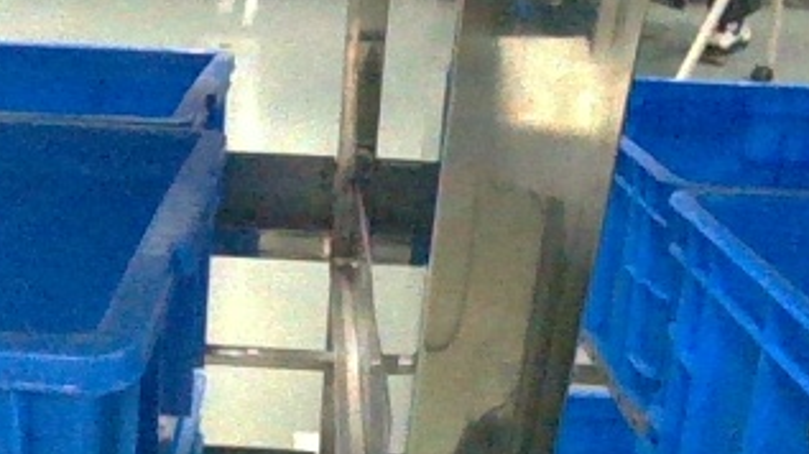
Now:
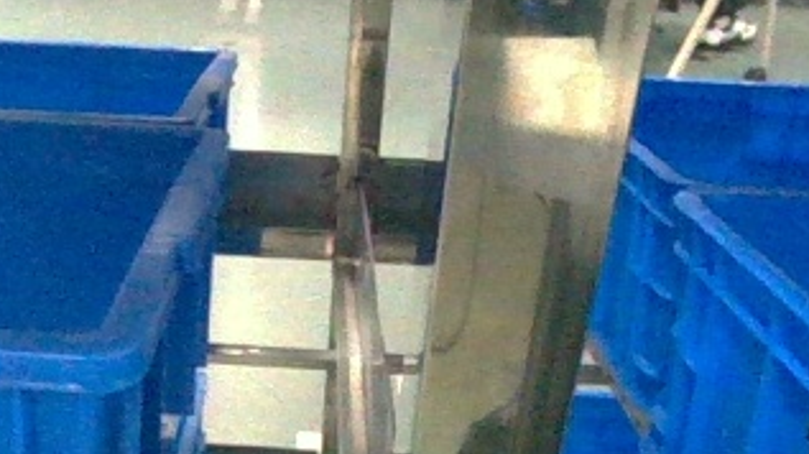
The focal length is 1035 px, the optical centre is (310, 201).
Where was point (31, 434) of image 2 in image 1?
[29, 435]
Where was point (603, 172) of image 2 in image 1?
[596, 170]
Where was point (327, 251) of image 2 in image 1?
[325, 252]
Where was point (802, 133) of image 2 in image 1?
[798, 134]
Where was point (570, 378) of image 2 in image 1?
[564, 376]
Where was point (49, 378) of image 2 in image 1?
[46, 379]
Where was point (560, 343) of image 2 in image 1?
[553, 341]
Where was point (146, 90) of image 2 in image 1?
[143, 92]
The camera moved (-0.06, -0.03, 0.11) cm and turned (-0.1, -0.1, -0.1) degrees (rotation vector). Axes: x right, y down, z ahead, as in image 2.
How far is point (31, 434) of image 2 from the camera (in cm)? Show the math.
Same point in image 1: (29, 435)
Lens distortion: small
Without the rotation = (29, 435) rotated by (0.1, 0.1, 0.1) degrees = (31, 433)
Parallax in y = 433 − 434 = -1 px, too small to triangulate
Depth ≈ 36.1 cm
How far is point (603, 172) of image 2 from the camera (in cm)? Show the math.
Same point in image 1: (596, 170)
Lens distortion: small
Without the rotation = (596, 170) rotated by (0.1, 0.1, 0.1) degrees = (598, 169)
Parallax in x = 598 − 603 = -5 px, too small to triangulate
Depth ≈ 21.8 cm
